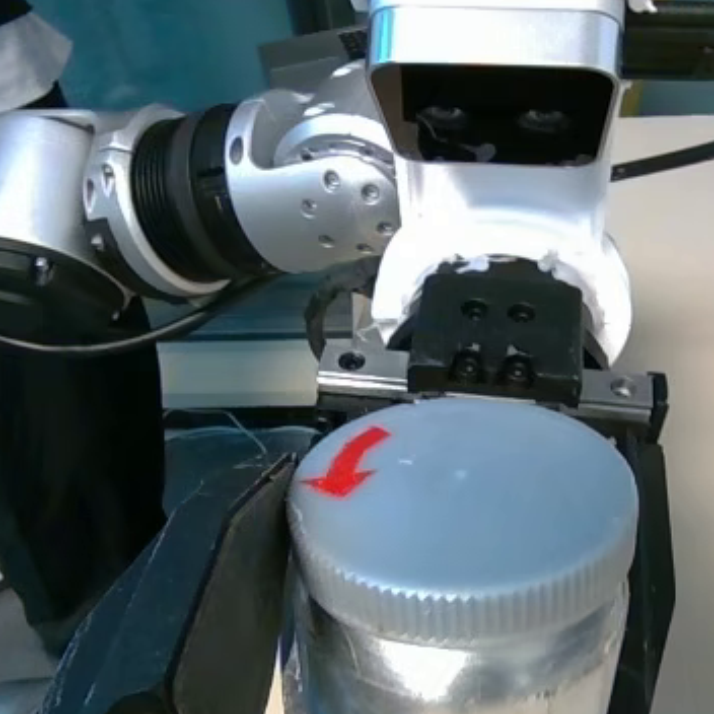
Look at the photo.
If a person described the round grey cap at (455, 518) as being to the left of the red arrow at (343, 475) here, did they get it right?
no

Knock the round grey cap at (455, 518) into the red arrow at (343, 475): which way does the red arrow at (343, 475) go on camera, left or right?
left

